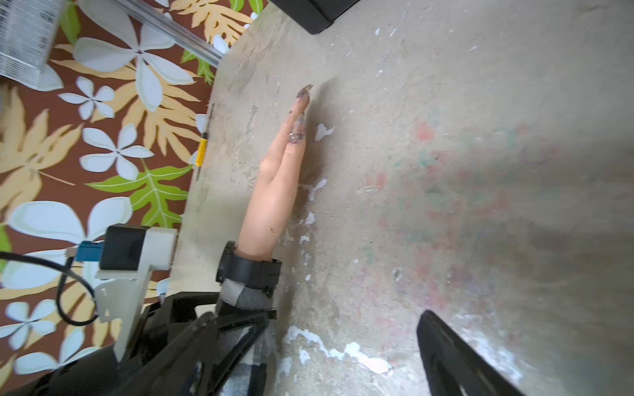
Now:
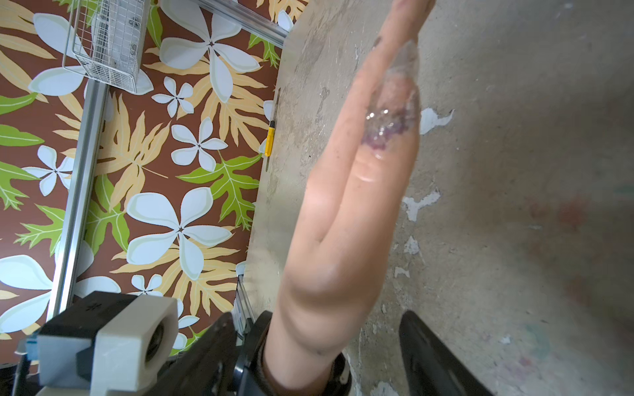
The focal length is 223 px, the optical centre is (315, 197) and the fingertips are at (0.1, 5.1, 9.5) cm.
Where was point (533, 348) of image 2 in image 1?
[367, 259]
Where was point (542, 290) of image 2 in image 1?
[370, 224]
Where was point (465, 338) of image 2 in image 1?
[337, 269]
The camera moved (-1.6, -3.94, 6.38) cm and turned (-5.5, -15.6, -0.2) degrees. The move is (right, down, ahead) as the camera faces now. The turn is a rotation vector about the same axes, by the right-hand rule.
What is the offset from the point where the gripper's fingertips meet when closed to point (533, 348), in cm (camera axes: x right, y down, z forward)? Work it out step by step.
In image 1: (367, 259)
Lens distortion: small
Corrected for the turn = (367, 259) rotated by (5.5, 15.6, 0.2) degrees = (435, 242)
Disparity in y = 242 − 348 = -106 px
Pixels from centre = 242 − 197 = 45 px
Depth = (focal length × move down − pixels from centre × move ahead) / disparity = (223 × (-3.94) − 45 × 6.38) / (-106) = (-878.62 − 287.1) / (-106) = -1165.72 / (-106) = 11.0 cm
Right of the camera ≈ 10.8 cm
Down from the camera ≈ 7.0 cm
From the fingertips = (right, down, depth) − fingertips = (10.8, 7.0, 11.0) − (0.1, 5.1, 9.5) = (10.7, 1.9, 1.5) cm
Would the fingertips close on that exact spot? no
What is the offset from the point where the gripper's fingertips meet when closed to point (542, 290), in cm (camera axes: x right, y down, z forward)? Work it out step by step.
In image 1: (370, 224)
Lens distortion: small
Corrected for the turn = (370, 224) rotated by (5.5, 15.6, 0.2) degrees = (440, 204)
Disparity in x = 440 − 542 = -102 px
Pixels from centre = 440 − 315 = 125 px
Depth = (focal length × move right − pixels from centre × move ahead) / disparity = (223 × (-1.6) − 125 × 6.38) / (-102) = (-356.8 − 797.5) / (-102) = -1154.3 / (-102) = 11.3 cm
Right of the camera ≈ 11.6 cm
Down from the camera ≈ 4.5 cm
From the fingertips = (right, down, depth) − fingertips = (11.6, 4.5, 11.3) − (0.1, 5.1, 9.5) = (11.5, -0.6, 1.8) cm
Would the fingertips close on that exact spot? no
